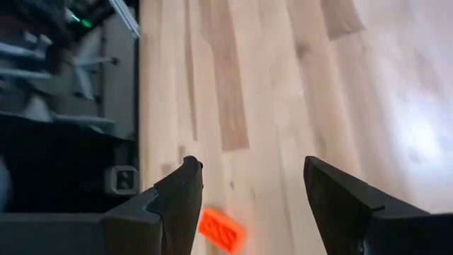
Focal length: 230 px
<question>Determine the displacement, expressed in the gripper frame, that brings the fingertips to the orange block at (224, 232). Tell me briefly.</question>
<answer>About 0.8 inches left, 7.0 inches down and 5.5 inches forward.</answer>
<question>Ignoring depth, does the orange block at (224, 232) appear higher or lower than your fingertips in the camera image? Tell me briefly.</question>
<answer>In the camera image, the orange block at (224, 232) appears lower than the fingertips.</answer>
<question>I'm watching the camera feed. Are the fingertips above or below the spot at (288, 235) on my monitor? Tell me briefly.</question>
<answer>In the photo, the fingertips are above the spot at (288, 235).</answer>
